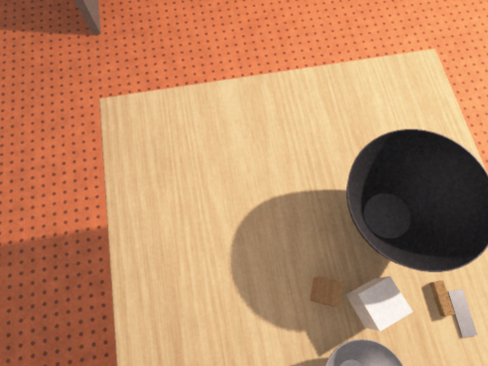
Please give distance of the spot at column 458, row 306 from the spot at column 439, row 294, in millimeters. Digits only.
37
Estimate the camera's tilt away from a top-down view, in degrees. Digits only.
20
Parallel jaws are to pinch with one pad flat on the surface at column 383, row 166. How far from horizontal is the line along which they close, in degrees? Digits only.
33
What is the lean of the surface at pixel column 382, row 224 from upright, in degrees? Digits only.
90
